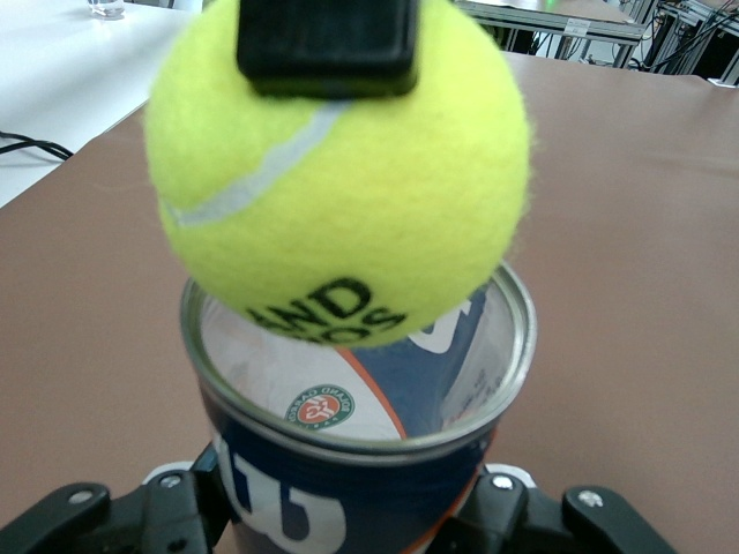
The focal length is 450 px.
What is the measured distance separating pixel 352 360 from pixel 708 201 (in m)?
0.673

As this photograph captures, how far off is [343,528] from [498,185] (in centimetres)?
7.4

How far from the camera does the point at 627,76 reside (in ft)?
3.474

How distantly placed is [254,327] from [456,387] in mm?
61

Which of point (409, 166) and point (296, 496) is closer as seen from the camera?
point (409, 166)

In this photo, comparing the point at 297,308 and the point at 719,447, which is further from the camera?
the point at 719,447

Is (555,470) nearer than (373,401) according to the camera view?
No

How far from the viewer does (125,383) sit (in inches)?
12.15

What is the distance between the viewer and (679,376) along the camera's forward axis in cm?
36.3

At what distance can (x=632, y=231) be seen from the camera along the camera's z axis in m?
0.530

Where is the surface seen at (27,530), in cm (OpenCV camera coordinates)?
(-7.2, 5.2, 9.3)

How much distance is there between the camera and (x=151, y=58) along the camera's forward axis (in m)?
0.828

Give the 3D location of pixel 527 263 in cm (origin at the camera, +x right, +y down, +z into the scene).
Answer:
(15.8, -1.9, 45.9)

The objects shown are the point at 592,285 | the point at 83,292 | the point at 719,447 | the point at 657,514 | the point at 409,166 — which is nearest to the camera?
the point at 409,166

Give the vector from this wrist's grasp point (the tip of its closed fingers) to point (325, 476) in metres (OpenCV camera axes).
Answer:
(0.001, -0.026, -0.082)

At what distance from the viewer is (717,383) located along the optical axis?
362 mm

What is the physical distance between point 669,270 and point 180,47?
0.537 meters

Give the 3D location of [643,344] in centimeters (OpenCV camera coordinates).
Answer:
(23.6, 5.5, 38.8)

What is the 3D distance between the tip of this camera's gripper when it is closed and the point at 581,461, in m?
0.210

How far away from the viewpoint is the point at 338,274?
6.5 centimetres

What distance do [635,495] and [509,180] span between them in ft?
0.996

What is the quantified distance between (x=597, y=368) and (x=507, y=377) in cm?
30.7

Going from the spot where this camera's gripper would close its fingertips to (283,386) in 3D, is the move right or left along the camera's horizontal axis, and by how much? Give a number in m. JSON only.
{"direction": "left", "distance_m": 0.018}

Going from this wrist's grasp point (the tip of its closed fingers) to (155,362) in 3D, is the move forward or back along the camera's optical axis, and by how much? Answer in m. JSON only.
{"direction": "forward", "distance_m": 0.160}

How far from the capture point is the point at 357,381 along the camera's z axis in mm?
146

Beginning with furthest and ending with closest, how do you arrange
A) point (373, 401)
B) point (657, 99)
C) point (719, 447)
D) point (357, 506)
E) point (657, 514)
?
point (657, 99) → point (719, 447) → point (657, 514) → point (373, 401) → point (357, 506)

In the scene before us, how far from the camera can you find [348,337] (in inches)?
2.99
